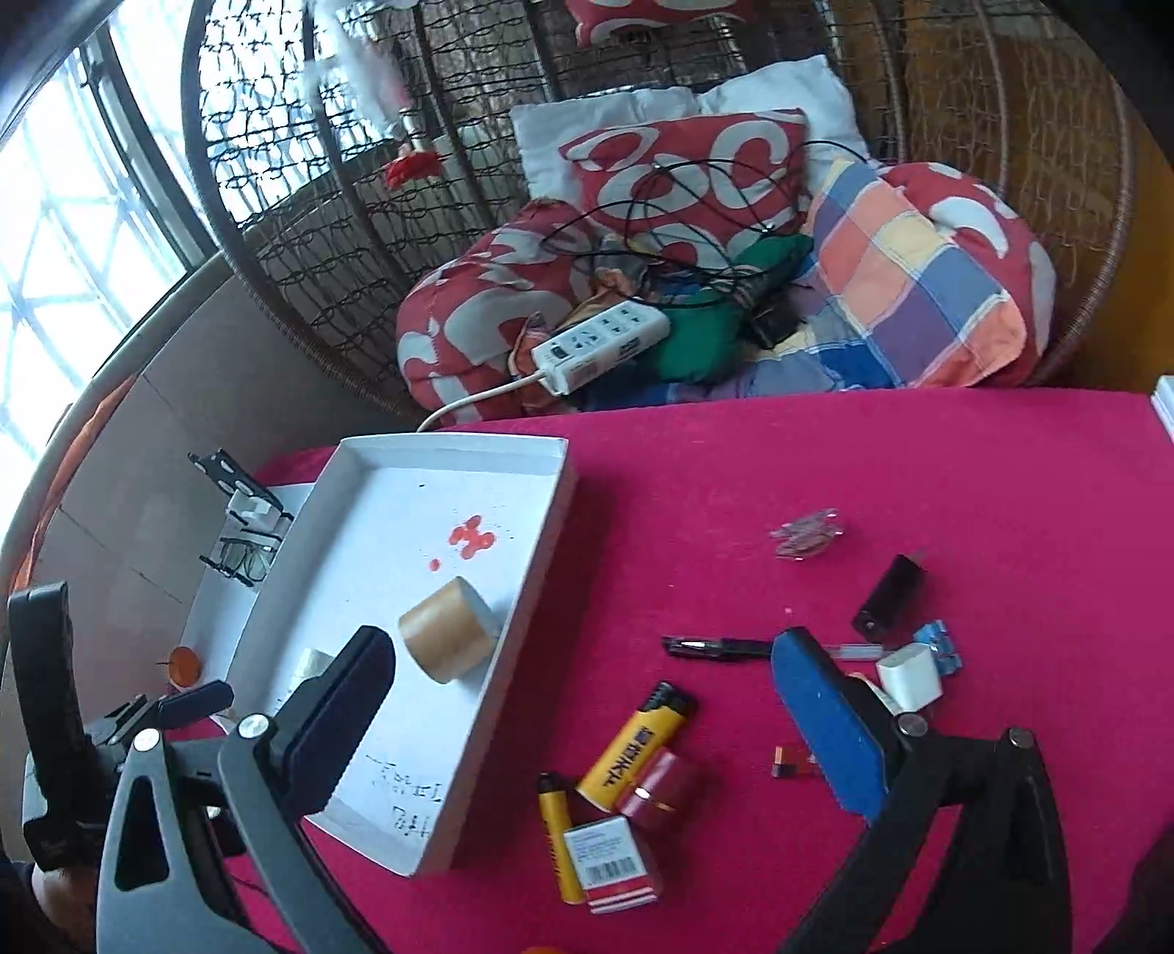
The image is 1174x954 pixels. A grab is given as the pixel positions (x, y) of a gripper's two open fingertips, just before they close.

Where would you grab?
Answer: [[743, 564], [864, 520]]

